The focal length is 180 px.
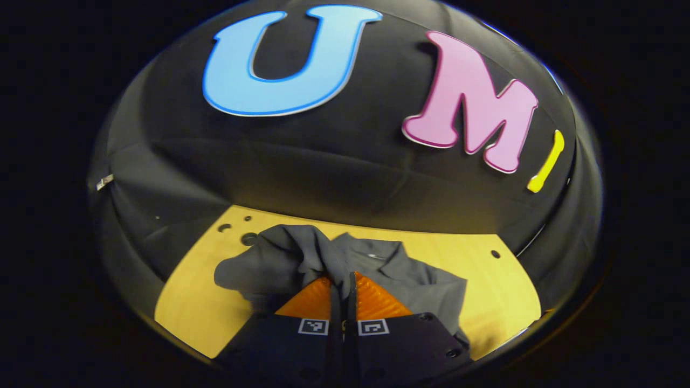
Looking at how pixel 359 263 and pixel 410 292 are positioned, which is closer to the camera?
pixel 410 292

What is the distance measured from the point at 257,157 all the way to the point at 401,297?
446 mm

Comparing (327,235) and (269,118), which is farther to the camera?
(327,235)

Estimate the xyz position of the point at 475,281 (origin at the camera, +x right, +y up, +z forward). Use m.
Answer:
(0.369, -0.267, 0.327)

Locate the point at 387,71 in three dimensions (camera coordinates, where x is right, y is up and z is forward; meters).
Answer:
(0.063, 0.212, 0.184)

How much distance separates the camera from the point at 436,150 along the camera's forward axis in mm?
276

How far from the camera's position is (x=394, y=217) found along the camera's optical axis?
44.6 cm

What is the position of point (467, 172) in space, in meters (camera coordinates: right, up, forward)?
(0.269, 0.063, 0.307)

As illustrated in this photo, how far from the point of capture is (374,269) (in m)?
0.37

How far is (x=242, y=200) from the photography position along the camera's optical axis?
1.413ft

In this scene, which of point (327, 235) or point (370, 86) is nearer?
point (370, 86)

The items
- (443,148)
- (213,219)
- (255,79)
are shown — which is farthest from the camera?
(213,219)

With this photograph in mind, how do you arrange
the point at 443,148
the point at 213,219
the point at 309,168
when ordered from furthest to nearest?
the point at 213,219, the point at 309,168, the point at 443,148

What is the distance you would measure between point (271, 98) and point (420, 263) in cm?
51.9

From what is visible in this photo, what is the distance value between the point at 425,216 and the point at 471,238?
29.7cm

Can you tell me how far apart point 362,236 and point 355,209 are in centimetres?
10.7

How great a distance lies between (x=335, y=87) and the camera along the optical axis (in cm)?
20.9

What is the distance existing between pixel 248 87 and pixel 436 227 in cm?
61.4

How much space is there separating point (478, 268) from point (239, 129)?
741 mm

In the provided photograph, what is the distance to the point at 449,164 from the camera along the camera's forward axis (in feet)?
0.98

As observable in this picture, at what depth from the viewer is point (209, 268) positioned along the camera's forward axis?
271mm

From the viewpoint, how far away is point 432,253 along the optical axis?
43.6 centimetres

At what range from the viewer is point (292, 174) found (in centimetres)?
34.4
